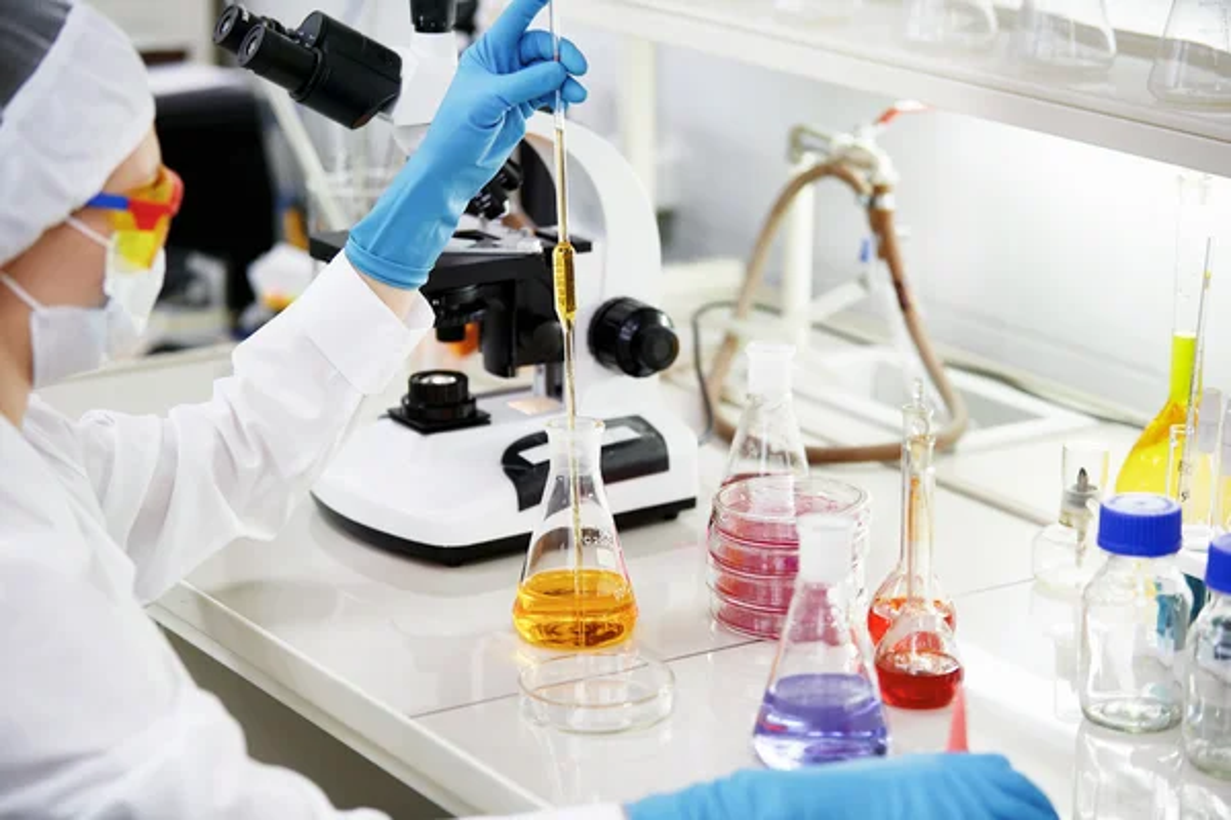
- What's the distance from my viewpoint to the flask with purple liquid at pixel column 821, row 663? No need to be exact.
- ~4 feet
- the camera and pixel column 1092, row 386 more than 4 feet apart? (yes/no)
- yes
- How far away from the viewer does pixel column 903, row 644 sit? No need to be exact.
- ~5 feet
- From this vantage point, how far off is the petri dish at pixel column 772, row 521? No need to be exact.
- ~5 feet
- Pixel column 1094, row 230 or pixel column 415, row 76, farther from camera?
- pixel column 1094, row 230
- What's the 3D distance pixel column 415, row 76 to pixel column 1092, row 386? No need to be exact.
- ~2 feet
